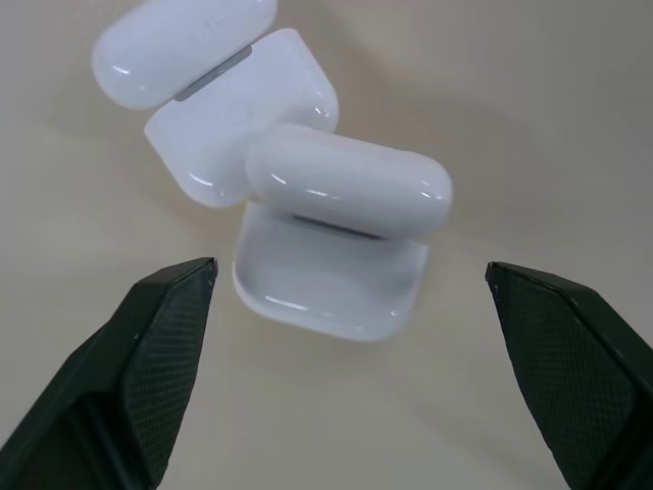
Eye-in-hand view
### Please determine whether the spot at (385, 94) is closer to the camera than the spot at (144, 452).
no

### does the camera sit more than 2 inches from the spot at (319, 95)
yes

### Please determine whether the spot at (484, 279) is closer to the camera than the spot at (580, 423).
no

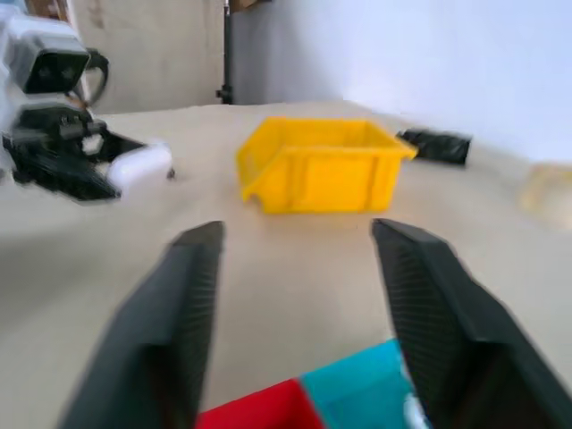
### Please determine whether the spot at (281, 205) is closer to the camera than the spot at (54, 112).
no

### does the camera sit more than 40 inches from the spot at (349, 145)
no

### Please determine whether the spot at (335, 221) is closer to the camera than the spot at (105, 156).
no

